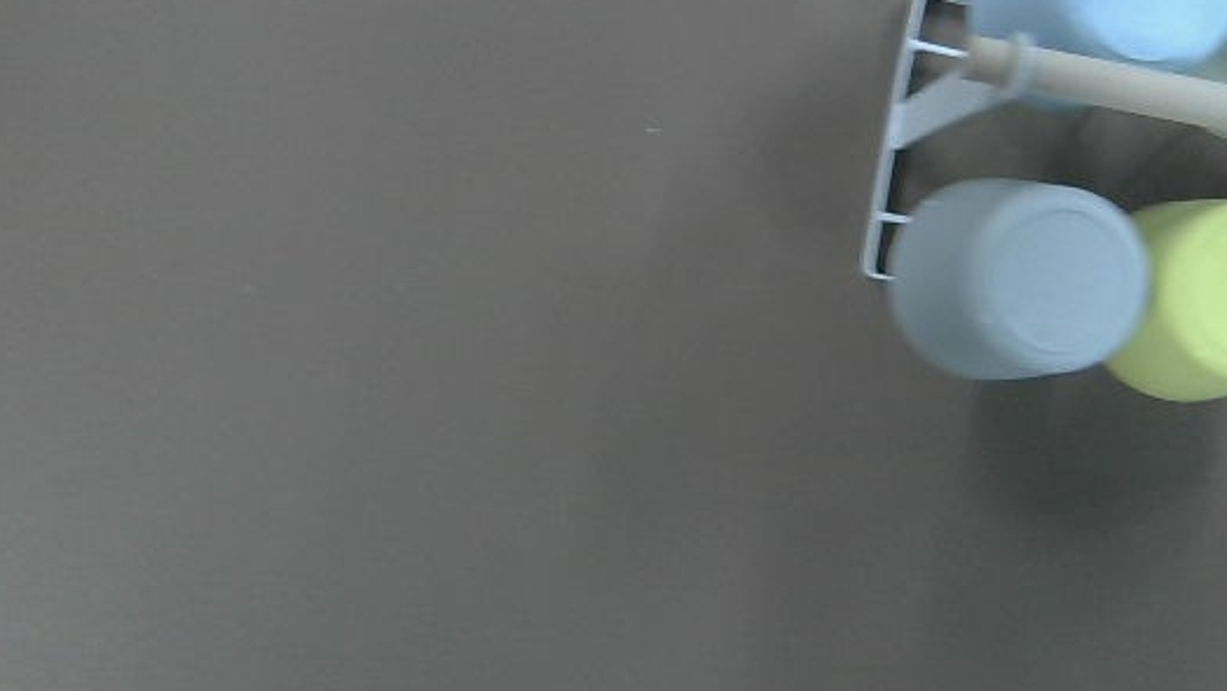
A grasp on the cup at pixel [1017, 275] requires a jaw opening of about 3.2 inches.
